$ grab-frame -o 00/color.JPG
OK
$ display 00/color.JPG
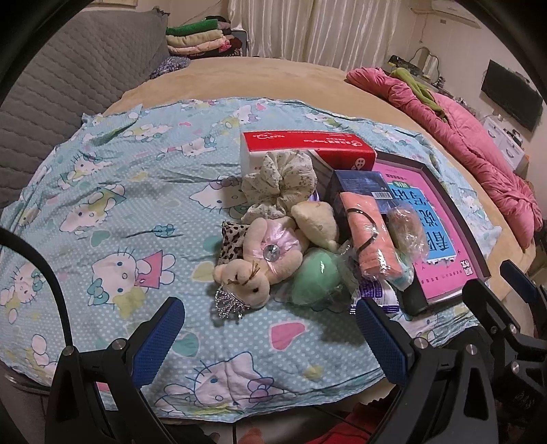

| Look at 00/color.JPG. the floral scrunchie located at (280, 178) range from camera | 8 inches |
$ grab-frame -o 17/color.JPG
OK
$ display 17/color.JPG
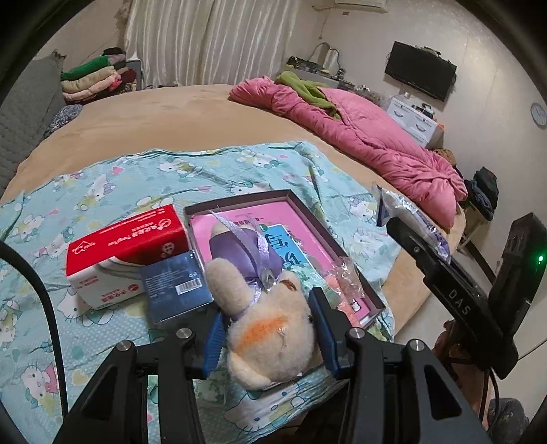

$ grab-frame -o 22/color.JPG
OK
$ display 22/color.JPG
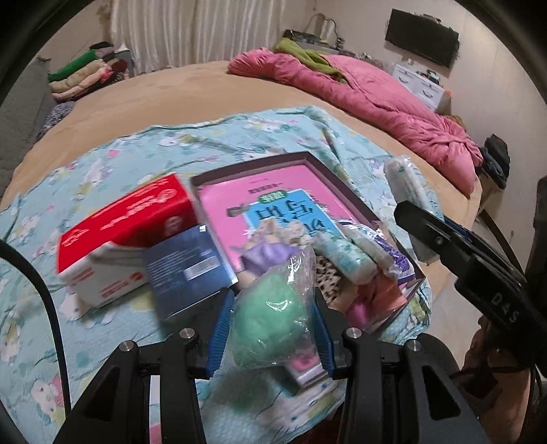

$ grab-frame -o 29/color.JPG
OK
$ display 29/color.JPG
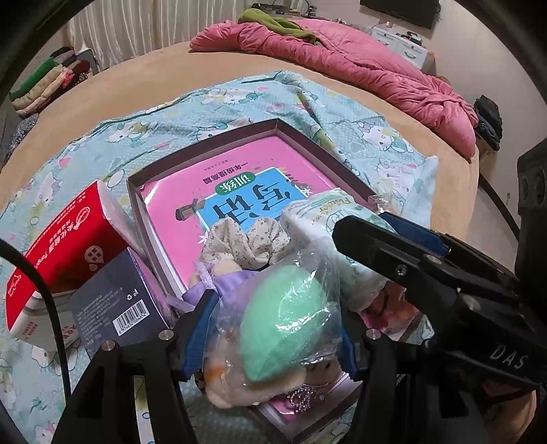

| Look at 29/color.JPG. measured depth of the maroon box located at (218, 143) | 10 inches |
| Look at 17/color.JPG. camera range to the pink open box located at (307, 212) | 16 inches |
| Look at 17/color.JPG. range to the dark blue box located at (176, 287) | 8 inches |
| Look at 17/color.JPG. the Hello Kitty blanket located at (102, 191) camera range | 14 inches |
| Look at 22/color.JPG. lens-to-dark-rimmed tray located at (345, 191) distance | 13 inches |
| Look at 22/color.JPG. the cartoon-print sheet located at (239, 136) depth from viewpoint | 17 inches |
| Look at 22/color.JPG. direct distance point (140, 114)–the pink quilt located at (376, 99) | 33 inches |
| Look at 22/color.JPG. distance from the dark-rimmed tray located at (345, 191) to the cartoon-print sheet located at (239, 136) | 11 inches |
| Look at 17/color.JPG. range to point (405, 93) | 60 inches |
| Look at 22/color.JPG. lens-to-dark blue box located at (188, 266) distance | 7 inches |
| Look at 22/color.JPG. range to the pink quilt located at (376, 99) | 24 inches |
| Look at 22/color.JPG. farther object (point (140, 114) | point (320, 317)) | point (140, 114) |
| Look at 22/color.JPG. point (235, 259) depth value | 10 inches |
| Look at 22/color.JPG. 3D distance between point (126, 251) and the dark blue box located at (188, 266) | 3 inches |
